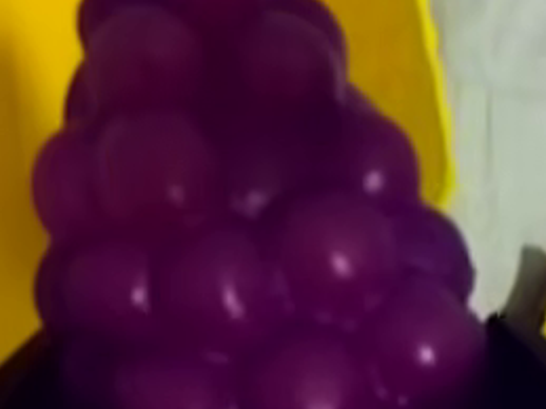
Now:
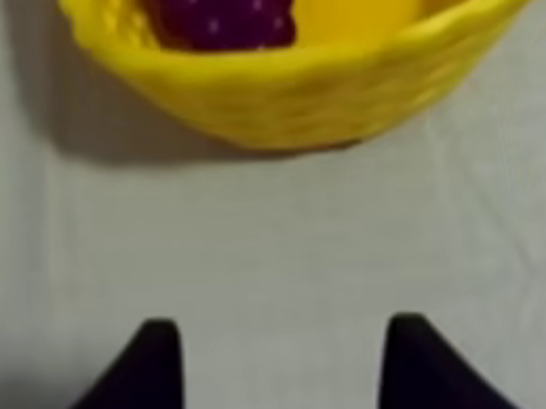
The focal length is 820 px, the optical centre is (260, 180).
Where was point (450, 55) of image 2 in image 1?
hidden
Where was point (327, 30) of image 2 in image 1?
hidden
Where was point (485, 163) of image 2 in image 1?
hidden
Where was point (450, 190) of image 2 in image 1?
hidden
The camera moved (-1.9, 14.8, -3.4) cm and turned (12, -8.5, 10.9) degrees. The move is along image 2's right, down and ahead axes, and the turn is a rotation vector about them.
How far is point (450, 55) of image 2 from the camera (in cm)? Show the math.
Same point in image 1: hidden, so can't triangulate
Depth ≈ 27.5 cm
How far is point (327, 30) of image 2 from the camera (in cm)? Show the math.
Same point in image 1: hidden, so can't triangulate
Depth ≈ 37.3 cm
